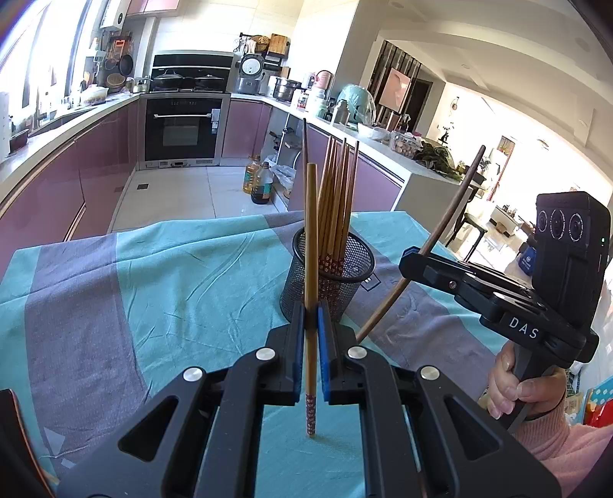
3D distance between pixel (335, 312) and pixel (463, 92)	560.4 centimetres
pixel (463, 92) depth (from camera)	335.5 centimetres
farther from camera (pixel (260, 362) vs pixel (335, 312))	Pixel (335, 312)
